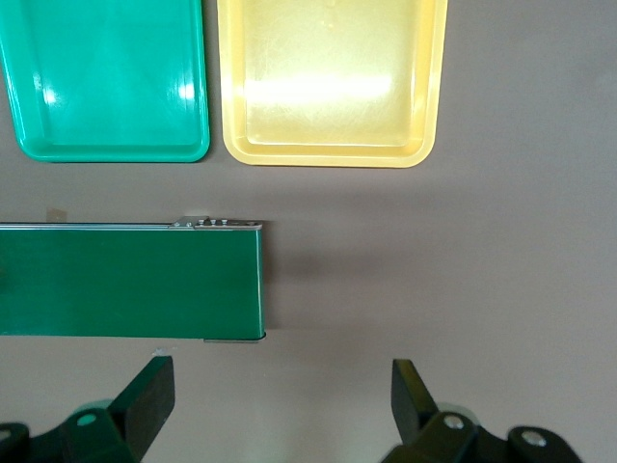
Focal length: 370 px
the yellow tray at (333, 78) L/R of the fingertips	right
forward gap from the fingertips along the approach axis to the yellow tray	0.337 m
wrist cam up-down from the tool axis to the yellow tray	0.219 m up
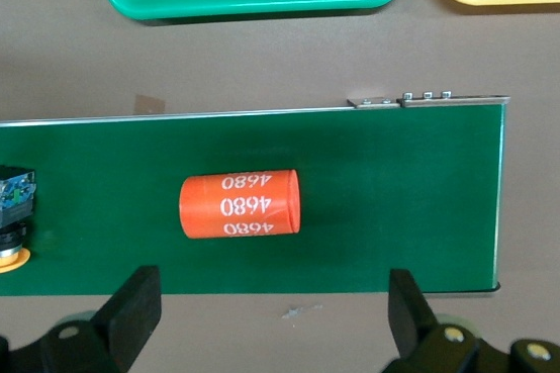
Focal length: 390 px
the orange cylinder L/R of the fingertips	left
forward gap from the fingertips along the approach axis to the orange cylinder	0.087 m
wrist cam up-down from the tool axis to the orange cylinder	0.007 m up
